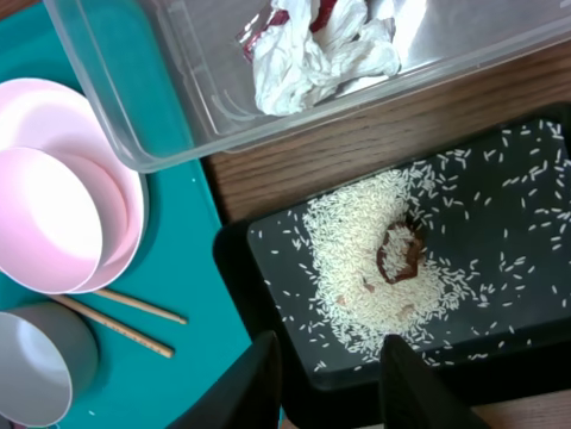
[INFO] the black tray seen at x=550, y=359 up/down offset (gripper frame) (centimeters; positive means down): 14.8
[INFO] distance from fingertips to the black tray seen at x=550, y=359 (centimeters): 26.5
